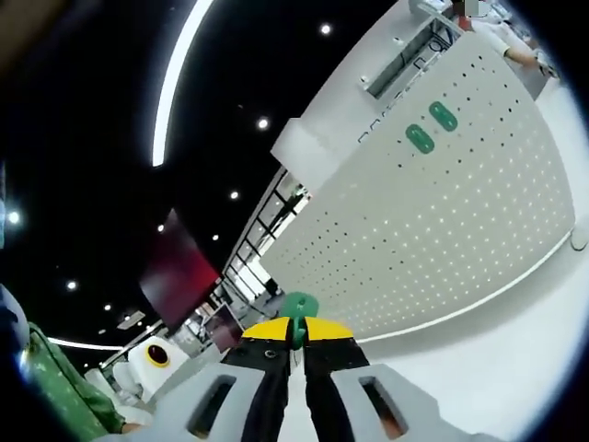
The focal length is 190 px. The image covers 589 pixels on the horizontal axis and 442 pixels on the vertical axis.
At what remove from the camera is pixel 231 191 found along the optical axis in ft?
12.763

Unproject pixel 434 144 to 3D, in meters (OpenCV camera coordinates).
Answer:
(0.184, -0.113, 0.195)

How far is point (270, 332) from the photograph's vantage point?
0.279ft

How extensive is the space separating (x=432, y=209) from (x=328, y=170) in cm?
251.1

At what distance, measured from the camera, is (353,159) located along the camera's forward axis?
277mm

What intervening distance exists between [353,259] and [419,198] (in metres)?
0.172

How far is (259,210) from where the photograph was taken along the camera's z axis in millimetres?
4918

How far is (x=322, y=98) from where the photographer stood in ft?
7.878

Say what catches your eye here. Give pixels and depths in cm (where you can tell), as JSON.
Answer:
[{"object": "pegboard", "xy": [442, 221], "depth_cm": 23.2}, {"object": "white tabletop", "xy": [497, 367]}]

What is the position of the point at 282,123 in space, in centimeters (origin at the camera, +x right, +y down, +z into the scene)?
(-24.9, -179.0, 300.3)

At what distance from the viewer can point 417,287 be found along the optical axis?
11.82 inches

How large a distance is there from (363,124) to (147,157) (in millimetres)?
2902

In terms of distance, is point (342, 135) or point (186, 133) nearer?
point (186, 133)

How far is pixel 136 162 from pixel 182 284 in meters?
2.150

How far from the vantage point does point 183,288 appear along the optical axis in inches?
27.40

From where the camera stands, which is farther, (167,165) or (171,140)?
(167,165)

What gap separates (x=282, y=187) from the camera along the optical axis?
13.593 ft
